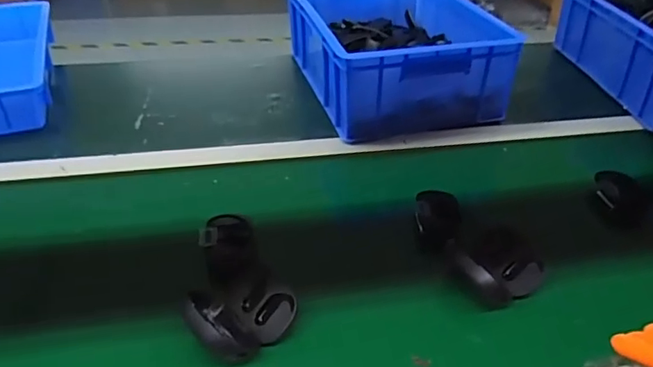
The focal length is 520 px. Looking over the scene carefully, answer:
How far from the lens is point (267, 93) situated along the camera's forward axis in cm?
91.8

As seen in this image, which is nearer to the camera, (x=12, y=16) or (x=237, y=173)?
(x=237, y=173)

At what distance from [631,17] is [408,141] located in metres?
0.459

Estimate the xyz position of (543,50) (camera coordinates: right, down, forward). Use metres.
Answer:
(0.487, -0.299, 1.133)

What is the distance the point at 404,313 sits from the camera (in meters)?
0.610

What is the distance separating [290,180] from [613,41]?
25.04 inches

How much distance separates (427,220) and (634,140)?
46.8 cm

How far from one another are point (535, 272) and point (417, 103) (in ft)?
1.094

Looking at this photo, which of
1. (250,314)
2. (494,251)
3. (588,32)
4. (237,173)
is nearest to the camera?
(250,314)

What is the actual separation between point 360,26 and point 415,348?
0.640 meters

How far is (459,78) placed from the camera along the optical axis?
0.779 metres

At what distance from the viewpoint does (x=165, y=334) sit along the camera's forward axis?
0.584m

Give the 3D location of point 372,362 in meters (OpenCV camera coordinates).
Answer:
(0.054, 0.205, 0.604)

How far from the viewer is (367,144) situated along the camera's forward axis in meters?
0.799

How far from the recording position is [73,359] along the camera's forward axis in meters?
0.546

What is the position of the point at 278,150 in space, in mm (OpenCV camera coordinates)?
(-70, -50, 782)

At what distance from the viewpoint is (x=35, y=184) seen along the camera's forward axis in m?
0.735

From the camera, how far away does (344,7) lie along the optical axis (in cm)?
102.9

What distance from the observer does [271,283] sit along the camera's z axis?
1.799 ft

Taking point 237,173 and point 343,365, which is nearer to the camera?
point 343,365

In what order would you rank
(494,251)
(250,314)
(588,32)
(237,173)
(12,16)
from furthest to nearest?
(12,16), (588,32), (237,173), (494,251), (250,314)

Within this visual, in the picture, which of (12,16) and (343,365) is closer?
(343,365)

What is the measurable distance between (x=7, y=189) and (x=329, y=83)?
0.462 m
